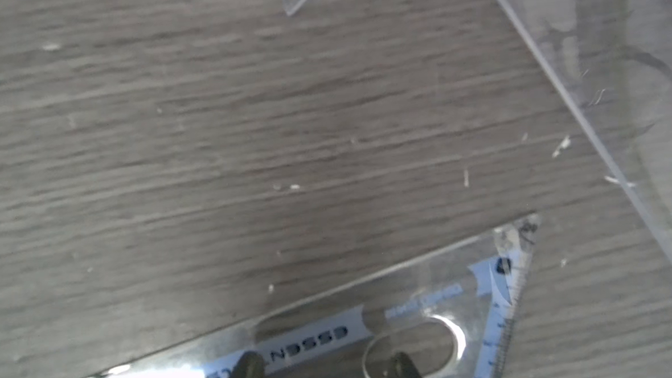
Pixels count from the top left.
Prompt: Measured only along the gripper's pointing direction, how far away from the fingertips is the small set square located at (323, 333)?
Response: 7 millimetres

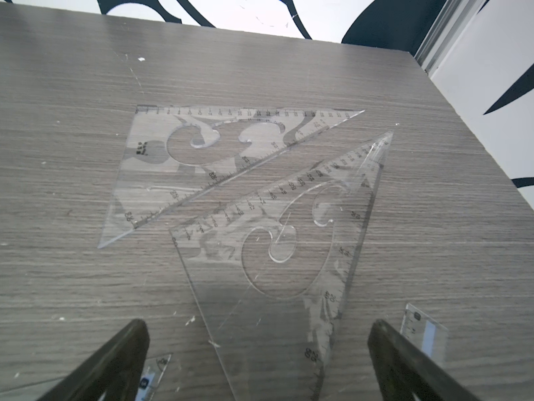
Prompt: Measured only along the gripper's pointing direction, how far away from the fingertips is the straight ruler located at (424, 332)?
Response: 28 millimetres

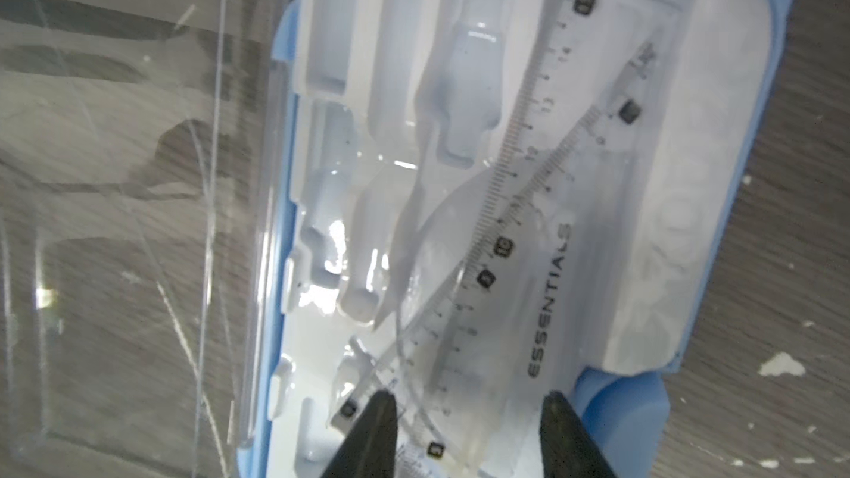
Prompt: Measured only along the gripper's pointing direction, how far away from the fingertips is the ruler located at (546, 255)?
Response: 10 millimetres

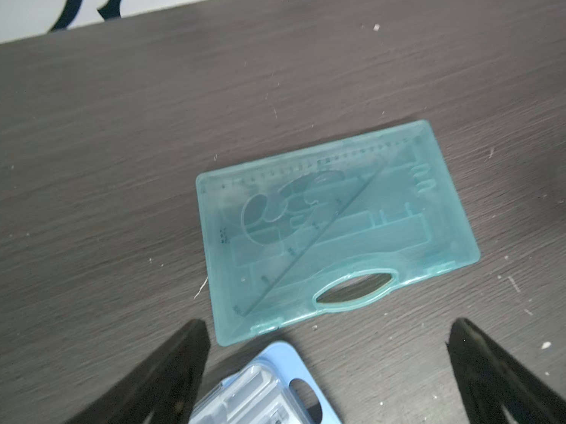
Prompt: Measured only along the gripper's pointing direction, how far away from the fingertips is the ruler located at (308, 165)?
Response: 205 millimetres

